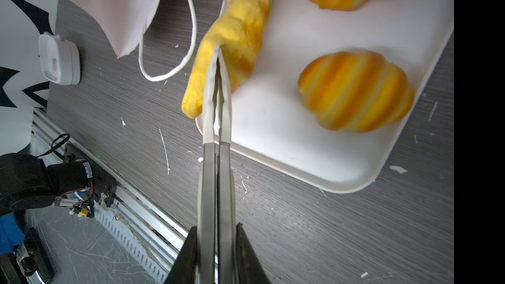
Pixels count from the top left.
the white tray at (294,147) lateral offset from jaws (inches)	4 right
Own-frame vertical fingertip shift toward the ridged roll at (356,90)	up
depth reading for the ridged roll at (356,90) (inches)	5
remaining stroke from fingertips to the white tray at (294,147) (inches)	4
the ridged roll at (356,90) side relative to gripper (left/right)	right
